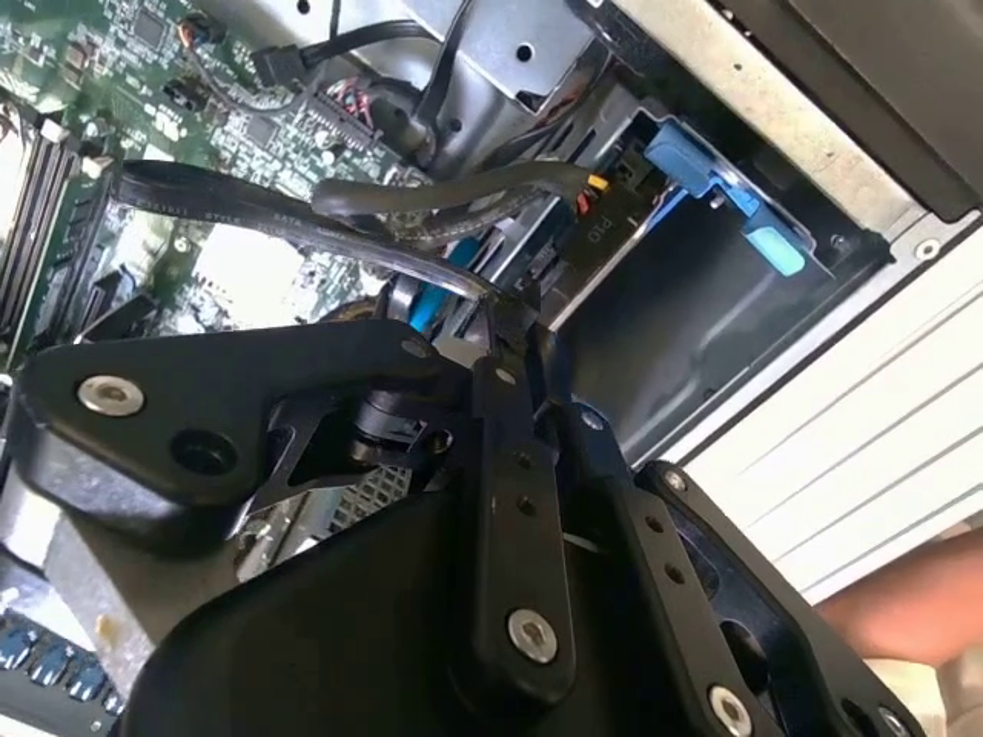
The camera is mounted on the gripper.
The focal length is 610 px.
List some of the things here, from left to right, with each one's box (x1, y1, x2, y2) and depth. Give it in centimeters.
1. green circuit board: [0, 0, 424, 356], 27.4 cm
2. black cable connector: [250, 45, 309, 88], 23.9 cm
3. blue plastic latch: [410, 238, 481, 333], 20.3 cm
4. blue plastic latch: [645, 121, 808, 276], 13.8 cm

